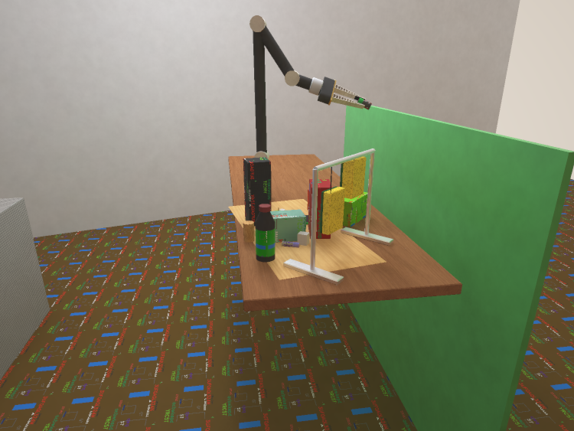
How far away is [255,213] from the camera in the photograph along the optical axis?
1.283m

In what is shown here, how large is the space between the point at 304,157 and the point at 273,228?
137.3 cm

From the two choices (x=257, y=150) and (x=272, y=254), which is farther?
(x=257, y=150)

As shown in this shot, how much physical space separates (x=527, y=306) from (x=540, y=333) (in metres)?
1.576

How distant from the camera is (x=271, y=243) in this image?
1.040 metres

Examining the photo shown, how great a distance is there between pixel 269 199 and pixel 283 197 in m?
0.314

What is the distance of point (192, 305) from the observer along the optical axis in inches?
99.42

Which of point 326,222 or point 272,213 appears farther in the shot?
point 272,213

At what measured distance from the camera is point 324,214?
100.6cm

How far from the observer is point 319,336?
223.1cm

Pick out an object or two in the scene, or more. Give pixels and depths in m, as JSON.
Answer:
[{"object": "bottle", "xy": [265, 234], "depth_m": 1.026}, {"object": "sponge", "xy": [332, 210], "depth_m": 1.005}, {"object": "box", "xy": [256, 185], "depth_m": 1.254}]

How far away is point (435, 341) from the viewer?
1.464 metres

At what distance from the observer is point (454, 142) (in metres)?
1.289

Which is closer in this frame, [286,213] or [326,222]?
[326,222]

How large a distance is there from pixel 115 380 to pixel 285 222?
1.339 m

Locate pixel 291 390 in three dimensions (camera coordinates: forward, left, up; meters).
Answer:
(1.847, -0.019, -0.808)

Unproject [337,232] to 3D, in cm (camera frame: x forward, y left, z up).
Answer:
(125.1, -15.5, -5.2)

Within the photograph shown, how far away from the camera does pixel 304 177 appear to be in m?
1.906
